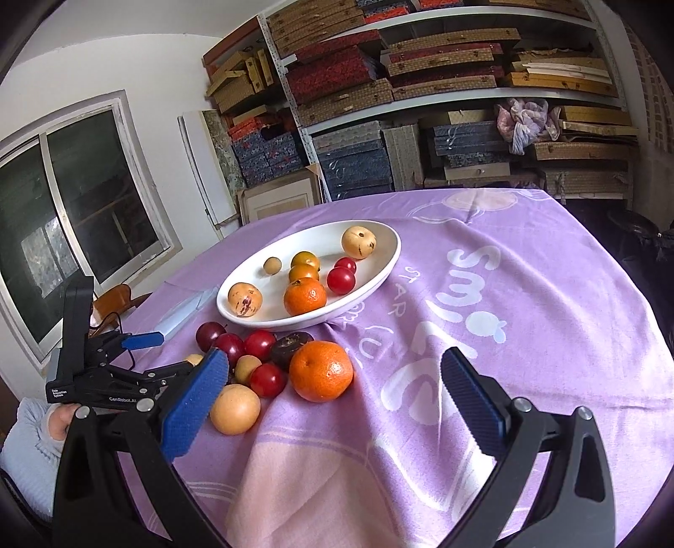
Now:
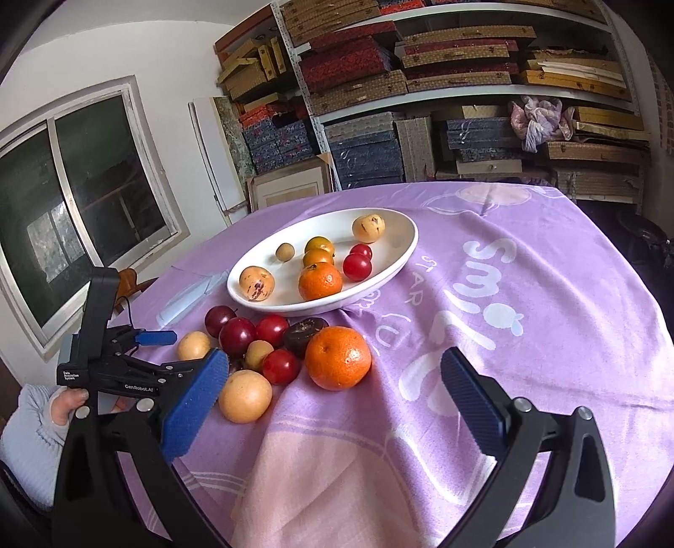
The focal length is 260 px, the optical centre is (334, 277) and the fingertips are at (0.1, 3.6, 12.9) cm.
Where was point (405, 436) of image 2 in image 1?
[384, 446]
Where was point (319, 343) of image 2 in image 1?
[302, 357]
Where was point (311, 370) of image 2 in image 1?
[295, 384]
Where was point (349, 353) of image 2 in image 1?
[330, 367]
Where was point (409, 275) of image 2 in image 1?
[392, 287]
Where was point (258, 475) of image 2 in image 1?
[247, 483]
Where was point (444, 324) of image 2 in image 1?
[425, 335]
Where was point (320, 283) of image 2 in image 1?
[304, 298]
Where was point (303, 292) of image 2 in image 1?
[288, 308]
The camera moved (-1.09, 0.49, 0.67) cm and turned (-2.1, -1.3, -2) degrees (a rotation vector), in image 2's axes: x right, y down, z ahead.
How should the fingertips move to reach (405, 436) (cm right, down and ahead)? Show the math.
In image 1: (384, 446)
Lens distortion: too large to triangulate
Depth ≈ 12.4 cm
Right of the camera ≈ 4.0 cm
Down from the camera ≈ 9.1 cm
Offset = (right, down, depth) − fingertips = (4.0, 9.1, 12.4) − (0.1, 3.6, 12.9) = (3.9, 5.5, -0.5) cm
Between the fingers? no
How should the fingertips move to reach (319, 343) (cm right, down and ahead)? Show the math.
In image 1: (302, 357)
Lens distortion: too large to triangulate
Depth ≈ 17.8 cm
Right of the camera = (x − centre x) × depth / focal length = (319 − 334) × 17.8 / 260 = -1.0 cm
Down from the camera = (y − centre y) × depth / focal length = (343 − 277) × 17.8 / 260 = 4.5 cm
Offset = (right, down, depth) − fingertips = (-1.0, 4.5, 17.8) − (0.1, 3.6, 12.9) = (-1.1, 0.9, 4.9) cm
Between the fingers? no
